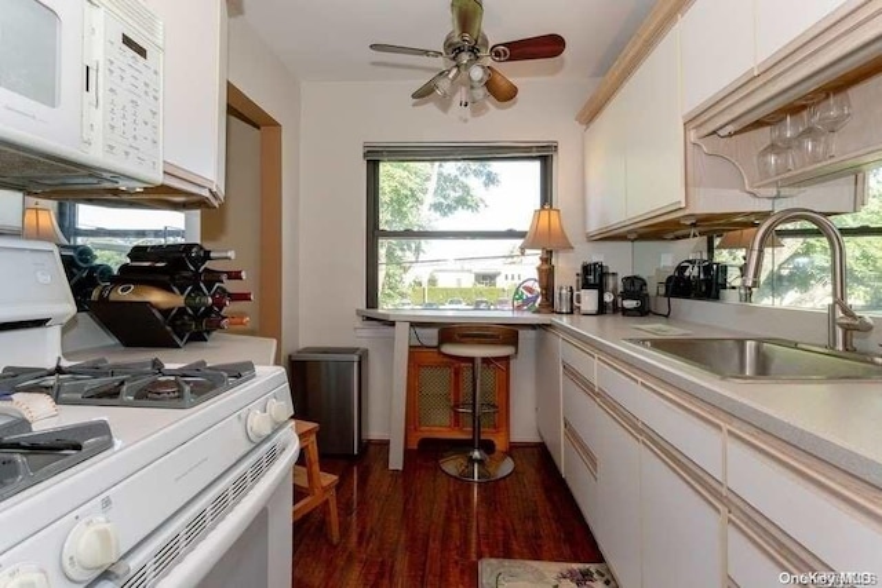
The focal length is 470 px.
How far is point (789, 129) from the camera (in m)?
1.47
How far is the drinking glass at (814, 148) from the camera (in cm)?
138.6
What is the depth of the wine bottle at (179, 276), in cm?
148.3
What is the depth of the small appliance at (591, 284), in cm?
287.2
